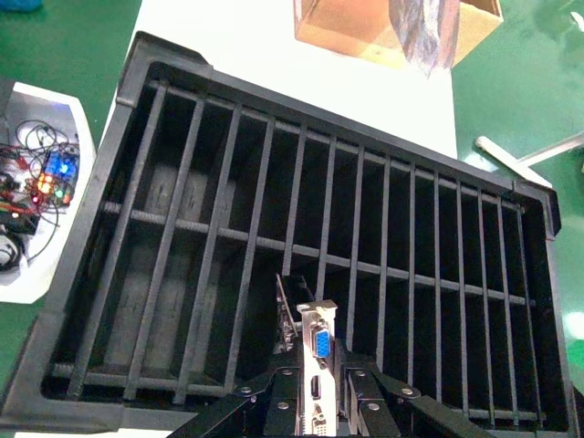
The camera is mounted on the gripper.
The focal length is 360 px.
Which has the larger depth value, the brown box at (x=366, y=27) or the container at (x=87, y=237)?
the brown box
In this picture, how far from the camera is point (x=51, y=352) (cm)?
24.3 centimeters
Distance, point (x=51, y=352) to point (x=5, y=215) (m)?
0.742 meters
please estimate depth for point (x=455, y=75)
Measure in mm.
1921 millimeters
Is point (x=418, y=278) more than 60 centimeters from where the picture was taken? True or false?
false
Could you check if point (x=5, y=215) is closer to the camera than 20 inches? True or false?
false
